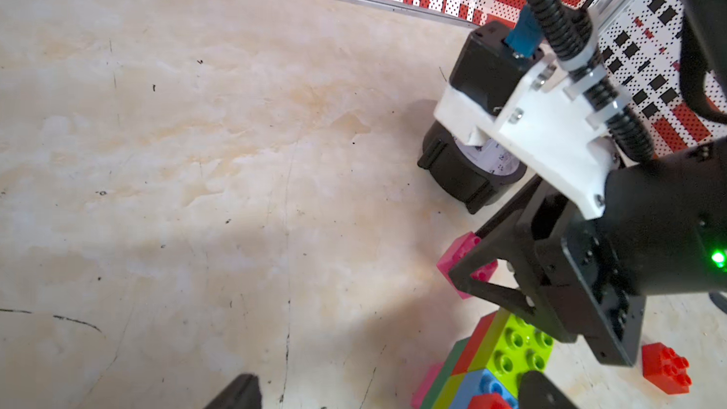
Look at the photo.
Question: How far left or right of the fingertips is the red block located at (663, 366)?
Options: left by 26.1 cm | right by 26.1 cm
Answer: right by 26.1 cm

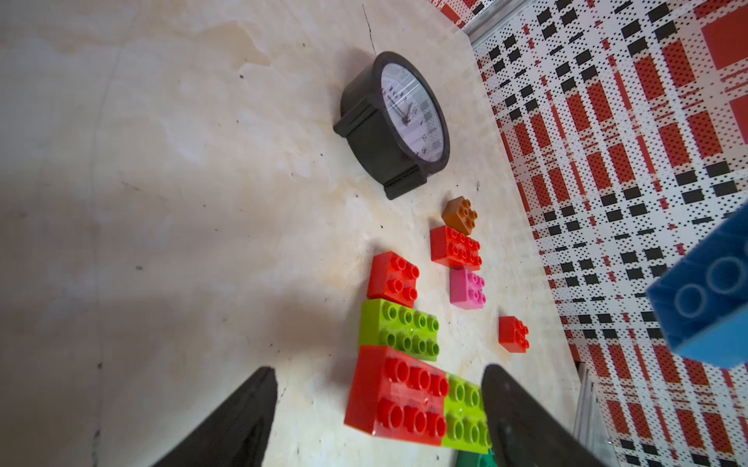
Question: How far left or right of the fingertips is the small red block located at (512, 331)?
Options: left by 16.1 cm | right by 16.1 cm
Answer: right by 16.1 cm

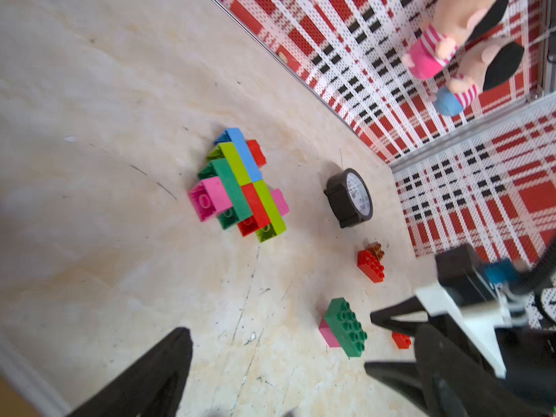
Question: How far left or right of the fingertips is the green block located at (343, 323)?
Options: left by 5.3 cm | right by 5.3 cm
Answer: right by 5.3 cm

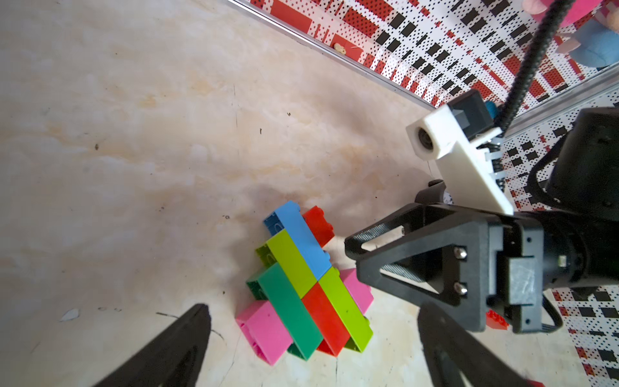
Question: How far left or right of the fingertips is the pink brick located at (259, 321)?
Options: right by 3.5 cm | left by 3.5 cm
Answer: left by 3.5 cm

